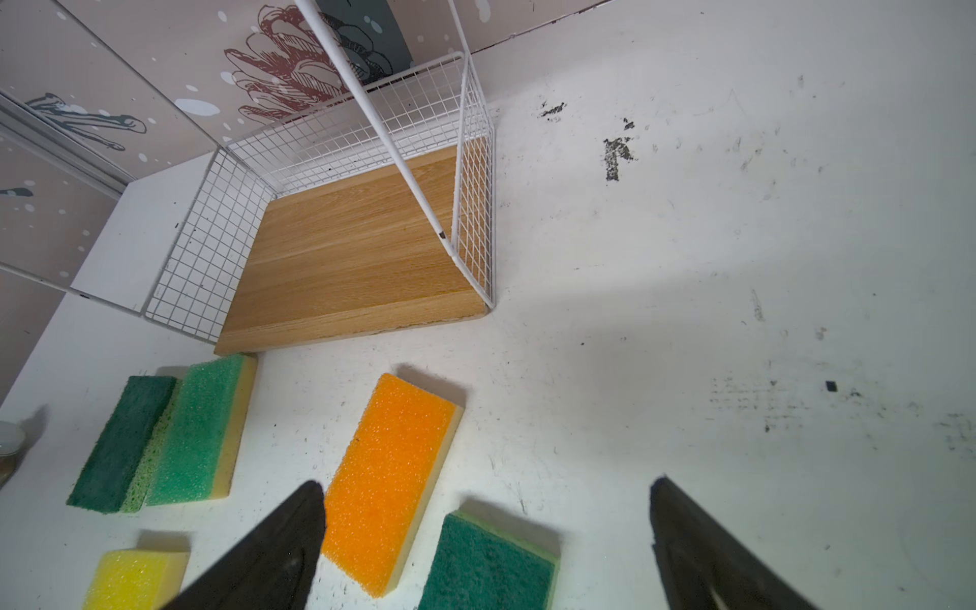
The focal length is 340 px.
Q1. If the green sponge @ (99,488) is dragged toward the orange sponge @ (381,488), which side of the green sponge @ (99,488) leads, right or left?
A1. right

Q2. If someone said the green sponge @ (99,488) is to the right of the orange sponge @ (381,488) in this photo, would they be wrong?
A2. yes

